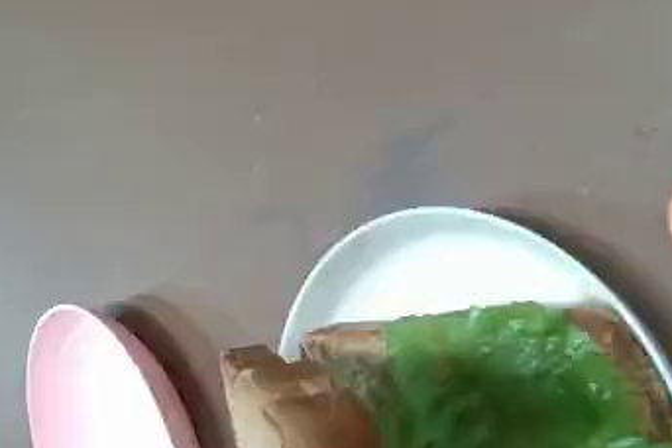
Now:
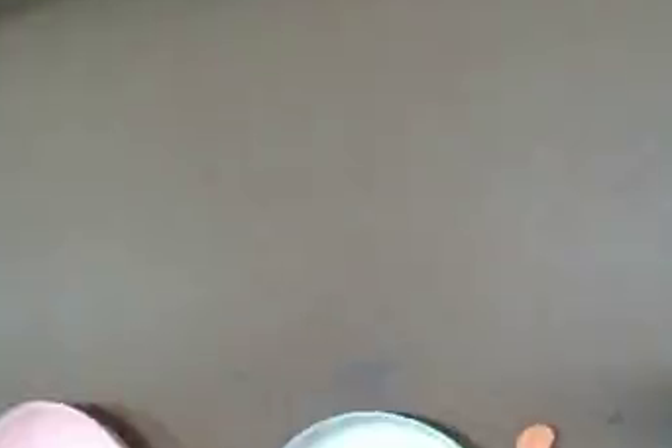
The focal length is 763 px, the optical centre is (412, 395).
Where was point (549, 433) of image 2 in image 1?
out of view
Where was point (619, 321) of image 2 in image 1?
out of view
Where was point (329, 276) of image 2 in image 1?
[323, 3]
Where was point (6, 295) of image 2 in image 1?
[30, 183]
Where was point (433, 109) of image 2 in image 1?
out of view
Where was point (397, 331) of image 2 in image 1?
[432, 59]
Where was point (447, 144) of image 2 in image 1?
out of view
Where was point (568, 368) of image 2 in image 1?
out of view
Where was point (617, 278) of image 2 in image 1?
out of view
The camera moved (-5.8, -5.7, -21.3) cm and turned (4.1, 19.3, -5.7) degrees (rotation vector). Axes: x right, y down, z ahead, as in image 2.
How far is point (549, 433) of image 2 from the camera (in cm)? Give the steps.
In image 1: out of view, so can't triangulate
Depth by eye ≈ 42.3 cm
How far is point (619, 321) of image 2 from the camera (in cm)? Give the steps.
In image 1: out of view, so can't triangulate
Depth by eye ≈ 40.3 cm
